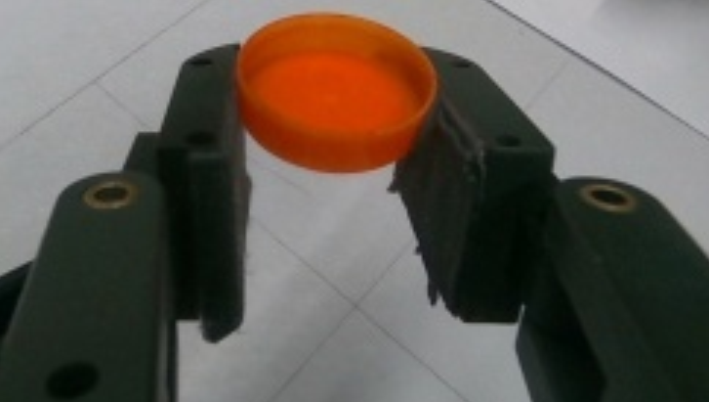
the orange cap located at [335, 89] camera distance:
10.4 cm.
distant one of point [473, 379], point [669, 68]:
Point [669, 68].
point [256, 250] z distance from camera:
14.5 cm.
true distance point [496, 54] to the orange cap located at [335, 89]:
9.5 cm.
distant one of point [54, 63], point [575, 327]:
Point [54, 63].
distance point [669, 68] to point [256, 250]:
13.0 cm.
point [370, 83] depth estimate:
10.6 cm.
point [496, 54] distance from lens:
18.5 cm.
